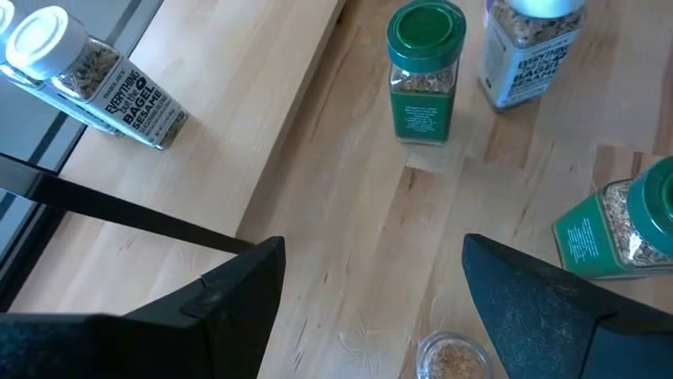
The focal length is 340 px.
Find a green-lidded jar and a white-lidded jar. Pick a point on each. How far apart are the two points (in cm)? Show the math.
Green-lidded jar: pixel (428, 24), depth ~ 19.0 cm
White-lidded jar: pixel (55, 52), depth ~ 19.2 cm
Difference in the image plane ~ 21.3 cm
Depth difference = 19.2 - 19.0 = 0.2 cm
Distance = sqrt(difference in the image plane**2 + depth difference**2) = sqrt(21.3**2 + 0.2**2) = 21.3 cm
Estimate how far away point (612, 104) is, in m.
0.26
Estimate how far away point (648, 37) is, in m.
0.27
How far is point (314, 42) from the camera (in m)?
0.29
